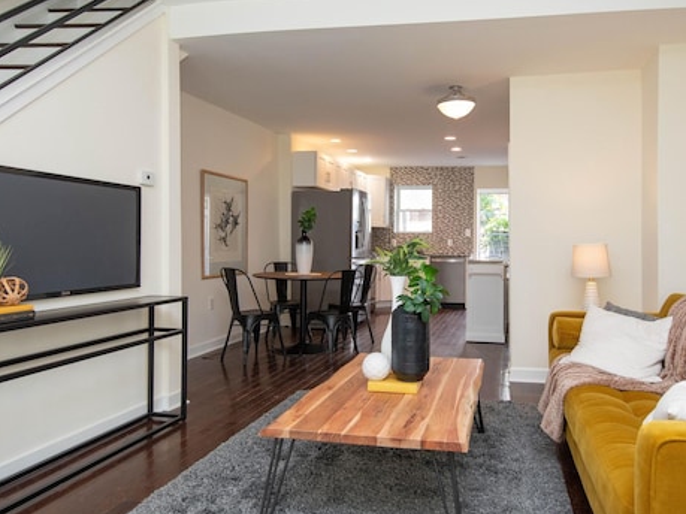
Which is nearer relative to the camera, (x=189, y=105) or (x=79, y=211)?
(x=79, y=211)

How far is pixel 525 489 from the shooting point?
99.9 inches

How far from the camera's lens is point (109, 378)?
3.48 meters

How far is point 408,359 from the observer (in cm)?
259

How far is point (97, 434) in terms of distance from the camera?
132 inches

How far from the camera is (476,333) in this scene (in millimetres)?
6558

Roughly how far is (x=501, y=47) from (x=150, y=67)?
93.1 inches

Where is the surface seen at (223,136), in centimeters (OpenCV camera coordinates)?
(-128, -128, 626)

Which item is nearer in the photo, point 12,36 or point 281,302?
point 12,36

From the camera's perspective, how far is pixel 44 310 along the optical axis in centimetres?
294

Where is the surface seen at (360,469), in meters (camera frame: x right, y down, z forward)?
(0.09, 1.02, 2.77)

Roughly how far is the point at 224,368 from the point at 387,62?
9.64ft

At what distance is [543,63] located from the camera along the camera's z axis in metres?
4.33

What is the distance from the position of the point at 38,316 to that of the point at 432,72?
3.36 m

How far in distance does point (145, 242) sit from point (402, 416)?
7.46 ft

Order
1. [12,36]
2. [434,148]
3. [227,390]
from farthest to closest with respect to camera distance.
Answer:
[434,148] → [227,390] → [12,36]

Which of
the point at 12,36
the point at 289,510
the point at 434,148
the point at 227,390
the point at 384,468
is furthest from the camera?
the point at 434,148

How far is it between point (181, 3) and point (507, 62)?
2.35m

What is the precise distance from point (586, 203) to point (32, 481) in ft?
13.6

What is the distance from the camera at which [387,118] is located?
6450 millimetres

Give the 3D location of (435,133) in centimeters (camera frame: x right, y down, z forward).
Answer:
(117, -155, 731)

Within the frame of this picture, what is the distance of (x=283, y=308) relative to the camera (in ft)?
19.2

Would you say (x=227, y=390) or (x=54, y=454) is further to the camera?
(x=227, y=390)
